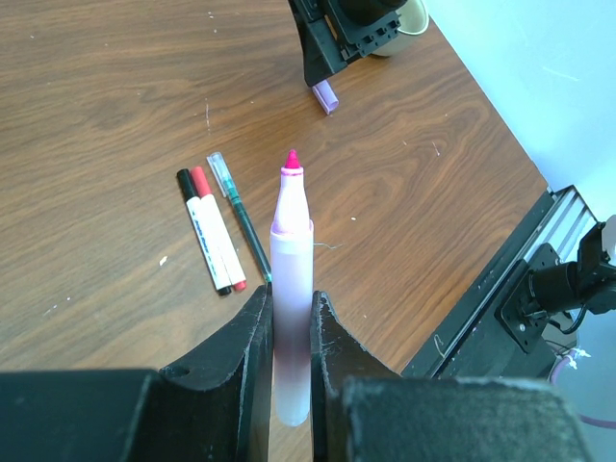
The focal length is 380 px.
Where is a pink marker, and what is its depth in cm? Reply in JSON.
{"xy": [292, 235], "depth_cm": 12.0}
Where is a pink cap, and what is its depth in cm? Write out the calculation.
Location: (197, 173)
Edges: (195, 168), (205, 195)
Span in the image = sqrt((205 - 195)**2 + (195 - 168)**2) = 29 px
True span ~ 2.8 cm
Depth = focal length * true span / span in the image = 380 * 2.8 / 29 = 36.7 cm
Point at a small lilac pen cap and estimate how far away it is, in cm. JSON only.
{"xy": [321, 90], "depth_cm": 45.7}
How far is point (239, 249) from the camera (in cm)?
35.6
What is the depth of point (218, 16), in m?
0.441
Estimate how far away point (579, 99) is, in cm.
64.3
